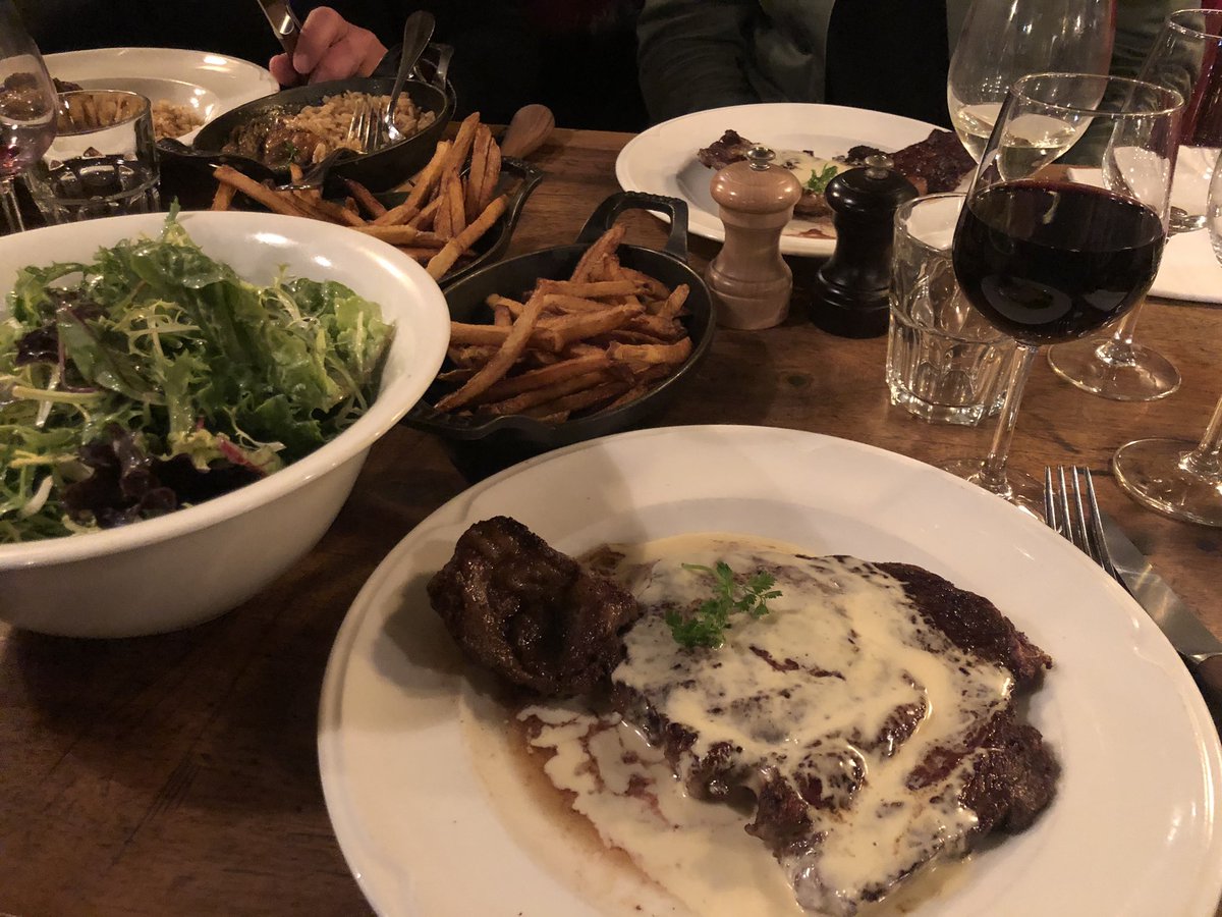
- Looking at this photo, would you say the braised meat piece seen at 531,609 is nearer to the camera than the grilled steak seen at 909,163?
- yes
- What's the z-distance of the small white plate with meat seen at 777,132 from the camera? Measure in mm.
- 825 mm.
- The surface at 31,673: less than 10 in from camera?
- no
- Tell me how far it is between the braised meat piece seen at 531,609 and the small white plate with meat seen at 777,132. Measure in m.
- My estimate is 0.530 m.
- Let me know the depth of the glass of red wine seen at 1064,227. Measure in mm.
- About 438 mm.
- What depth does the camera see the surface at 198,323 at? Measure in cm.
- I'd say 43.0 cm.
